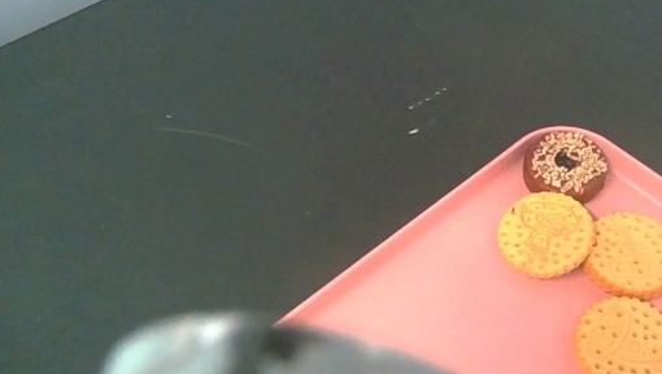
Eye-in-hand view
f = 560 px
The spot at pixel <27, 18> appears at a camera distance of 53.0 cm.
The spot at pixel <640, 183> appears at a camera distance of 29.1 cm.
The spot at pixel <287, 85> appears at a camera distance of 38.9 cm.
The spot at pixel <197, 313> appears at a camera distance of 29.4 cm.
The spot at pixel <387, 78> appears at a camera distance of 38.0 cm.
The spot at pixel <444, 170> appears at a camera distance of 32.5 cm.
